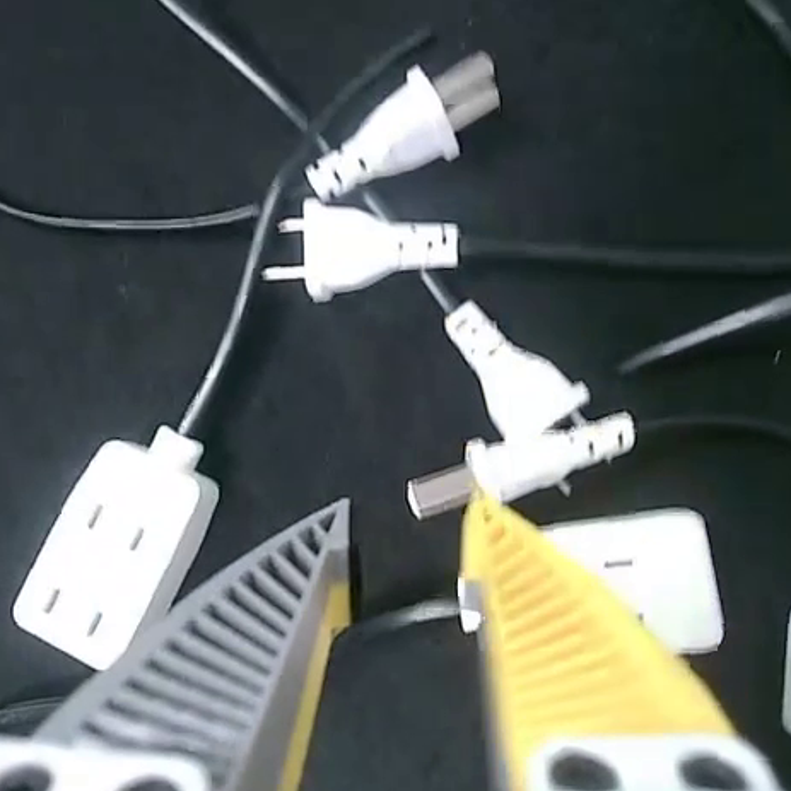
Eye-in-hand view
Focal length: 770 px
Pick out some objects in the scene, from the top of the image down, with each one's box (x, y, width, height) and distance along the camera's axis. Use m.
white electrical plug: [306, 53, 193, 149], 0.189 m
white electrical plug: [263, 200, 197, 102], 0.192 m
white electrical plug: [444, 301, 145, 140], 0.182 m
white electrical plug: [465, 412, 171, 92], 0.173 m
white electrical plug: [14, 427, 205, 243], 0.183 m
white power strip: [543, 509, 181, 145], 0.169 m
black cable: [342, 596, 118, 43], 0.192 m

